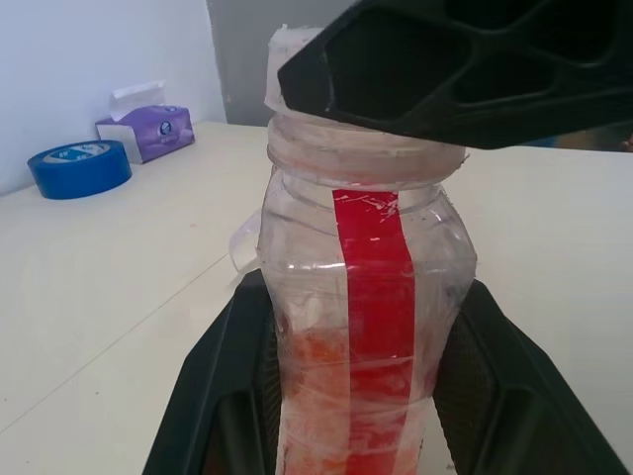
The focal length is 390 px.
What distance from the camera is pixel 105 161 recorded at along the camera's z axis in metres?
0.518

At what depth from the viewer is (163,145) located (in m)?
0.636

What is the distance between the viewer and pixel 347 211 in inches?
2.56

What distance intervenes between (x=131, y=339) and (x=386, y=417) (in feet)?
0.808

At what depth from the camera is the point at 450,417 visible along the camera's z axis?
71mm

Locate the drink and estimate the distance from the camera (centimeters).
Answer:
(332, 396), 7.3 centimeters

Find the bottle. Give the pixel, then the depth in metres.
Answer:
(366, 327), 0.065 metres

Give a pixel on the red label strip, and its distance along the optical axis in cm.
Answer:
[374, 298], 6.3 cm

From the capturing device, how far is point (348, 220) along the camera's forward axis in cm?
6.5

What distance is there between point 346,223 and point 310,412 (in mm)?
39

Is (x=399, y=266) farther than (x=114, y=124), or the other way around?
(x=114, y=124)

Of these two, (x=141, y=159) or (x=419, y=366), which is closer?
(x=419, y=366)

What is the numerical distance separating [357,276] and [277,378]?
0.089 ft

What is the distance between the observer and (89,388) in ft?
0.780

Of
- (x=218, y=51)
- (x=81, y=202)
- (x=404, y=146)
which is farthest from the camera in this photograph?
(x=218, y=51)

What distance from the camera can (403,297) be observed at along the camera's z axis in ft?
0.206

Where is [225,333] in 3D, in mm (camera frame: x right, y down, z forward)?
(-16, 16, 66)

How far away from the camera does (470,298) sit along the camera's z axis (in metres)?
0.072

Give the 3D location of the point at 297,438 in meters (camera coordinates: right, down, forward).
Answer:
(-0.004, 0.042, 0.082)
